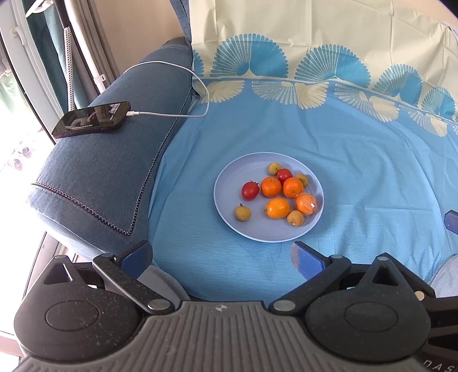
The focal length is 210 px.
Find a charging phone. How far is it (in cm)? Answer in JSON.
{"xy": [108, 116], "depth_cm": 31.8}
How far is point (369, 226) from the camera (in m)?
0.321
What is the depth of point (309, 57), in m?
0.555
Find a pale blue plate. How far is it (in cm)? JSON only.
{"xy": [250, 167], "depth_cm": 41.8}
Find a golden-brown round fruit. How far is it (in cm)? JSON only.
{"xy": [294, 219], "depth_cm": 32.9}
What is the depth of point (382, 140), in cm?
45.0
